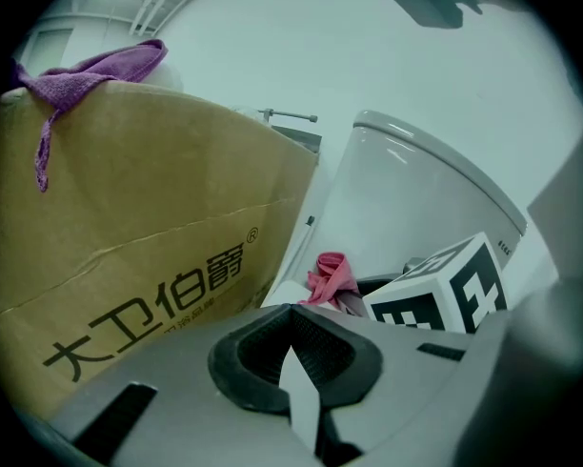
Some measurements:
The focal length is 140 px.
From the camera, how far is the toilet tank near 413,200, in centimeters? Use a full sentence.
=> From the lens, the toilet tank near 413,200 is about 15.9 cm away.
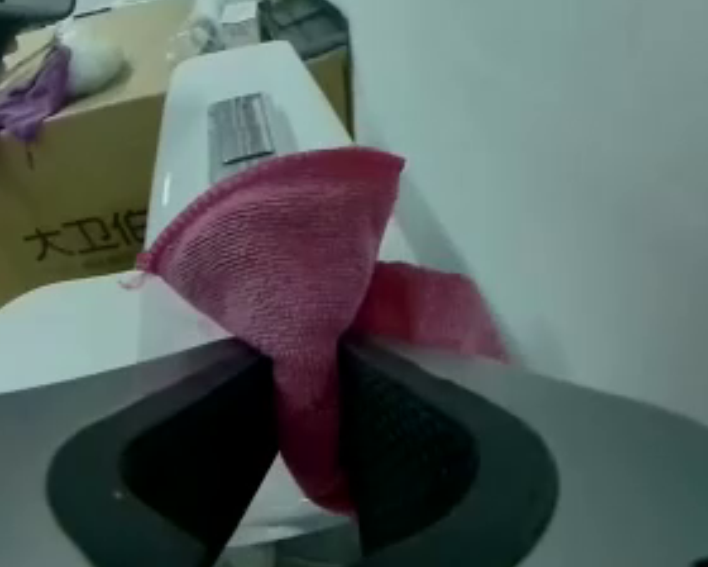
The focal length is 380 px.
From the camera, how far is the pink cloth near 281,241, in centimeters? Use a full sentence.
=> From the lens, the pink cloth near 281,241 is about 10.2 cm away.
